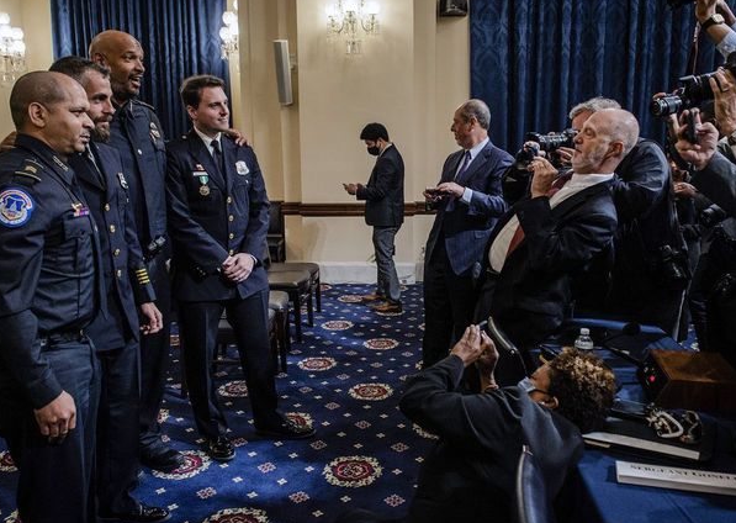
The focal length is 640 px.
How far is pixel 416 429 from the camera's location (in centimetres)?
305

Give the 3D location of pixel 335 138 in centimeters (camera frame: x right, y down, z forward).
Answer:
(-32, -121, 633)

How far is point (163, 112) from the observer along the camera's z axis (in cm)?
749

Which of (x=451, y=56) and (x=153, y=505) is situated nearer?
(x=153, y=505)

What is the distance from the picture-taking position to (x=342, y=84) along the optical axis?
20.5 feet

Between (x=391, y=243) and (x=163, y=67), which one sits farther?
(x=163, y=67)

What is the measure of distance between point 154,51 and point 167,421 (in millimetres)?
5513

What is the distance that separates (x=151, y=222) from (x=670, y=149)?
1867mm

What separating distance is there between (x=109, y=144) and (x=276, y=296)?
1726mm

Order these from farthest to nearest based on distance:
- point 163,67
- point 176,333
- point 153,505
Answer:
point 163,67 → point 176,333 → point 153,505

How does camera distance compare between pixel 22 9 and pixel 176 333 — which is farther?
pixel 22 9

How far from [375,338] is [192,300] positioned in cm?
214

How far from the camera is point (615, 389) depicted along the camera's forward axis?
157cm

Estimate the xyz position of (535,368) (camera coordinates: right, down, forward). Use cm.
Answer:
(53, 34, 207)

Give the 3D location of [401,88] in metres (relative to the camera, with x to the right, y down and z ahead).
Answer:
(0.32, -1.67, 6.25)

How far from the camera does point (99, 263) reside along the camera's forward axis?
176 cm

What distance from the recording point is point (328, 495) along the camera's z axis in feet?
8.12

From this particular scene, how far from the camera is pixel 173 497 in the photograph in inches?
96.1

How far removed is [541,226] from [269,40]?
4997 mm

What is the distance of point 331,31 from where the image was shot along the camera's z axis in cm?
617

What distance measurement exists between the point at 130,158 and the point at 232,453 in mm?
1306

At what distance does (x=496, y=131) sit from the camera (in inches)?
262

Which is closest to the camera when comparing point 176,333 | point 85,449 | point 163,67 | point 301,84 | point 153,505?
point 85,449
